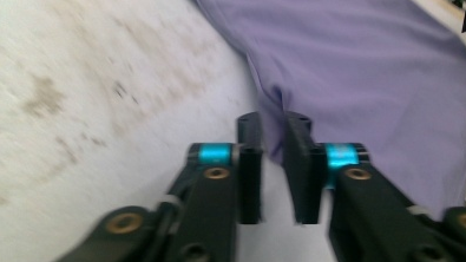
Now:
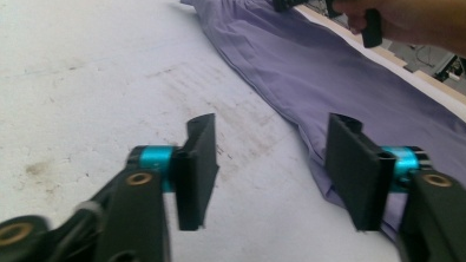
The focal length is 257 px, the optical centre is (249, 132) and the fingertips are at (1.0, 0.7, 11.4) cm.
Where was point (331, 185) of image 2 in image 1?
[280, 142]
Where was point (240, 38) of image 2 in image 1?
out of view
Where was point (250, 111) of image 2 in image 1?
[183, 36]
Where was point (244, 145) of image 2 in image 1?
[162, 83]
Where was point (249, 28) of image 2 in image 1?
out of view
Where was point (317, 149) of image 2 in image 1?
[267, 86]
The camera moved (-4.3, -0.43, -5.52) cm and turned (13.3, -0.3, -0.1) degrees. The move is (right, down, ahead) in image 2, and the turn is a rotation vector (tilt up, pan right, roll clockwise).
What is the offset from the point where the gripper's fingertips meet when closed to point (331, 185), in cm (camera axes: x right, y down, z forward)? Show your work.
Match in image 1: (280, 142)
Lens distortion: small
With the camera's turn undone = (280, 142) rotated by (-13.3, 0.3, 0.1) degrees = (282, 203)
Disparity in x = 282 - 331 = -49 px
Pixels from centre = 282 - 249 = 33 px
Depth = (focal length · move right - pixels from centre · move ahead) / disparity = (257 · (-4.3) - 33 · (-5.52)) / (-49) = (-1105.1 - (-182.16)) / (-49) = -922.94 / (-49) = 18.8 cm
Right of the camera = (x - centre x) · depth / focal length = (331 - 249) · 18.8 / 257 = 6.0 cm
Down from the camera = (y - centre y) · depth / focal length = (185 - 132) · 18.8 / 257 = 3.9 cm
Offset = (right, down, depth) - fingertips = (6.0, 3.9, 18.8) - (1.0, 0.7, 11.4) = (5.0, 3.2, 7.4) cm
Between the fingers? no
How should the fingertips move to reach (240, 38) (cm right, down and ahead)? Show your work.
Match in image 1: out of view, so can't triangulate
Depth by eye ≈ 28.7 cm
Right of the camera = (x - centre x) · depth / focal length = (240 - 249) · 28.7 / 257 = -1.0 cm
Down from the camera = (y - centre y) · depth / focal length = (38 - 132) · 28.7 / 257 = -10.5 cm
Offset = (right, down, depth) - fingertips = (-1.0, -10.5, 28.7) - (1.0, 0.7, 11.4) = (-2.0, -11.2, 17.3) cm
Between the fingers? no
